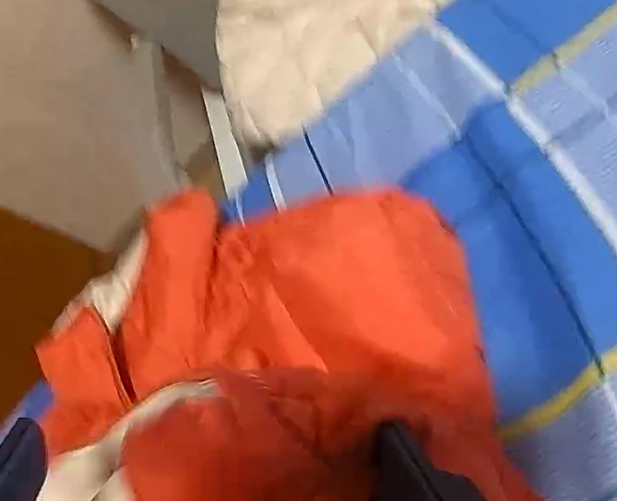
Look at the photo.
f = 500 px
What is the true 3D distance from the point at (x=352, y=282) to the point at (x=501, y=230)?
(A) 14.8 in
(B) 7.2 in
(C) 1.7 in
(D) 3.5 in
(D)
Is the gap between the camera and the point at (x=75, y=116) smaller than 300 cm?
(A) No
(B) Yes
(B)
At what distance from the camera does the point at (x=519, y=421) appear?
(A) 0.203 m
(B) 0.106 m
(A)
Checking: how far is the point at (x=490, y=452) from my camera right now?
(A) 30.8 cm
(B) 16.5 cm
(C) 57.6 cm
(B)
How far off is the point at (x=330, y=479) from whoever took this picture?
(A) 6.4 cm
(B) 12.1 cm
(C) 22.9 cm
(B)
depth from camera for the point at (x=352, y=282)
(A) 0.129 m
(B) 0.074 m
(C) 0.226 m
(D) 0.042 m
(C)
